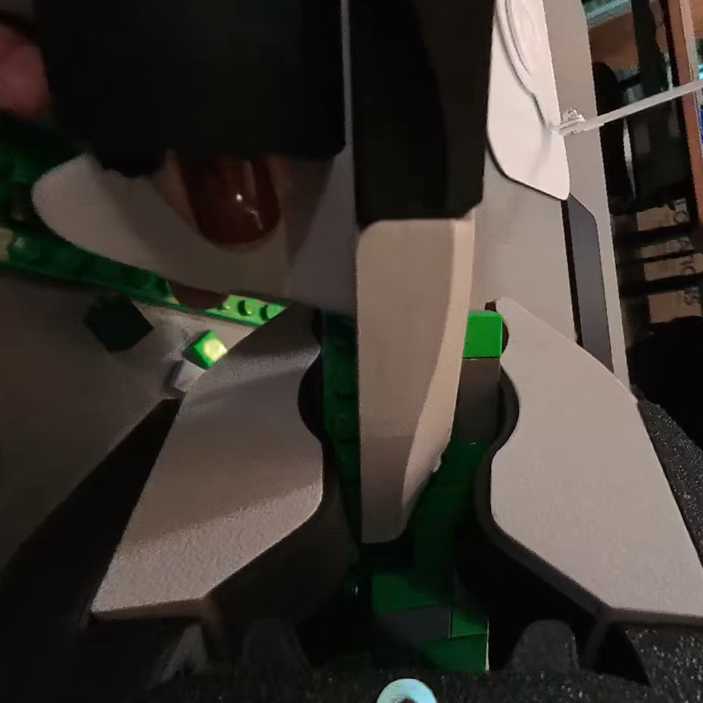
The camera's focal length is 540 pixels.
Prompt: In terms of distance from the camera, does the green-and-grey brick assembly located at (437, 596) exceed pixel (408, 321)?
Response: yes

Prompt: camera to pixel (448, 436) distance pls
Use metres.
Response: 0.088

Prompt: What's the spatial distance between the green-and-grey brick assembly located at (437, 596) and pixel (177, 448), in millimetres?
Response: 50

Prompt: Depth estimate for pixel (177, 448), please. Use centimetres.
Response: 8.6

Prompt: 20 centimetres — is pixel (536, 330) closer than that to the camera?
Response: yes

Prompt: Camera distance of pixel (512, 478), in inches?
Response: 3.0

